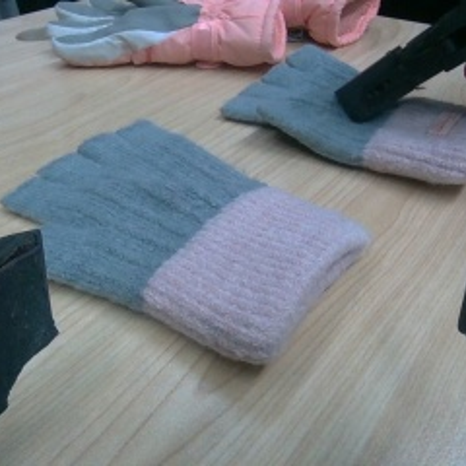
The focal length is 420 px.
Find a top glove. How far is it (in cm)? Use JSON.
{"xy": [160, 32], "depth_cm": 32.5}
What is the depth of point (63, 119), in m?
0.282
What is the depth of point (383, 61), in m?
0.217
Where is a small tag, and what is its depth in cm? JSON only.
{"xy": [447, 119], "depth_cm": 23.1}
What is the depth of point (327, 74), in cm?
28.5
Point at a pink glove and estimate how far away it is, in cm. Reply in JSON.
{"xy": [340, 24], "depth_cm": 36.9}
